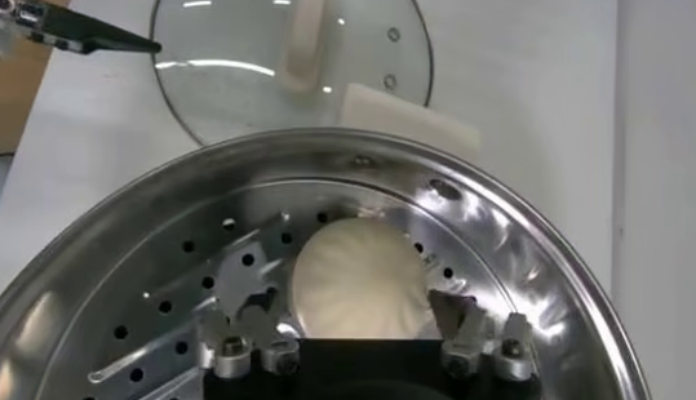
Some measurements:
- The surface at column 209, row 303: less than 100 mm from camera?
(a) Yes
(b) No
- b
- Checking: how far is the surface at column 535, row 67 from the surface at column 35, row 399?
(a) 4390 mm
(b) 1068 mm
(c) 2165 mm
(d) 527 mm
- d
- Find the distance between the surface at column 603, row 262 and the camera.
(a) 998 mm
(b) 463 mm
(c) 680 mm
(d) 1465 mm
- b
- For the log: distance between the surface at column 212, row 138 and the surface at column 140, row 105?
(a) 30 mm
(b) 73 mm
(c) 20 mm
(d) 47 mm
- b
